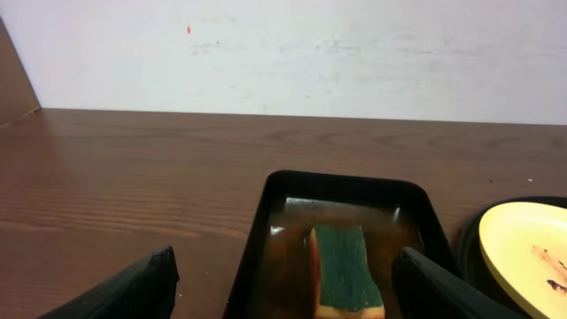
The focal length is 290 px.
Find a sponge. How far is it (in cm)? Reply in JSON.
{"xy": [347, 297], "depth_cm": 22.6}
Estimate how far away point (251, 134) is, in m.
0.535
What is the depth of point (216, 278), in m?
0.273
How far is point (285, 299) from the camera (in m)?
0.253
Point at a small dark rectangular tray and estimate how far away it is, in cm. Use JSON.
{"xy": [307, 198], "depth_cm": 36.8}
